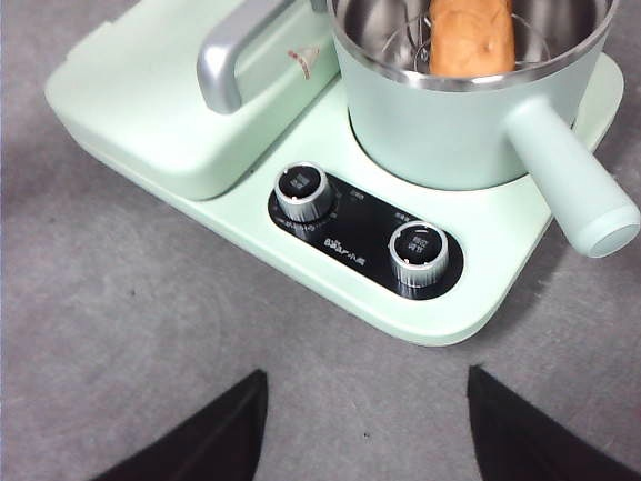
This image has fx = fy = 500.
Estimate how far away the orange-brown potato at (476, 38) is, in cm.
28.3
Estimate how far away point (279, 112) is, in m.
0.344
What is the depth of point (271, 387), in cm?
32.8
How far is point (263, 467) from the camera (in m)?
0.304
